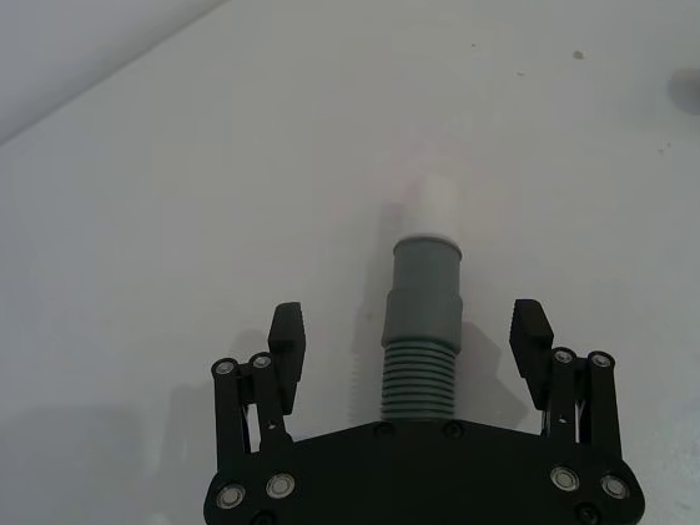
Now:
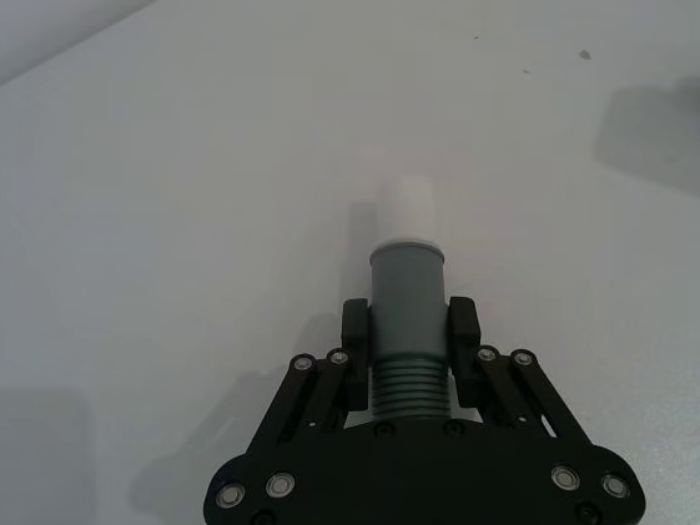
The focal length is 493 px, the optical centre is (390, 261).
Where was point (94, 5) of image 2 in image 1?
[131, 39]
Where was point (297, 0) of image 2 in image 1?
[309, 22]
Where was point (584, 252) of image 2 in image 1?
[573, 241]
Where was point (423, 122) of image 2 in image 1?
[423, 127]
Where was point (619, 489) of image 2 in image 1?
on the gripper
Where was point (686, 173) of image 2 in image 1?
[677, 163]
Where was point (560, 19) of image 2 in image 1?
[556, 23]
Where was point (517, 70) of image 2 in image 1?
[512, 74]
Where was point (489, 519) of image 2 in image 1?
on the gripper
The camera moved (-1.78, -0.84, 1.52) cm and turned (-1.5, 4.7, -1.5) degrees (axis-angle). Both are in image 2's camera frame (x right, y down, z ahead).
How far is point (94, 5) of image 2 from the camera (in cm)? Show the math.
Same point in image 1: (131, 39)
Lens distortion: small
Without the rotation = (131, 39) rotated by (1.5, -4.7, 1.5) degrees = (80, 4)
Parallax in x = 80 − 94 = -14 px
Pixels from centre = 80 − 390 = -310 px
Depth = (focal length × move right − pixels from centre × move ahead) / parallax = (493 × (-1.78) − (-310) × 1.52) / (-14) = (-877.54 − (-471.2)) / (-14) = -406.34 / (-14) = 29.0 cm
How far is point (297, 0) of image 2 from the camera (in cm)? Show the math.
Same point in image 1: (309, 22)
Lens distortion: small
Without the rotation = (309, 22) rotated by (1.5, -4.7, 1.5) degrees = (272, -1)
Parallax in x = 272 − 297 = -25 px
Pixels from centre = 272 − 390 = -118 px
Depth = (focal length × move right − pixels from centre × move ahead) / parallax = (493 × (-1.78) − (-118) × 1.52) / (-25) = (-877.54 − (-179.36)) / (-25) = -698.18 / (-25) = 27.9 cm
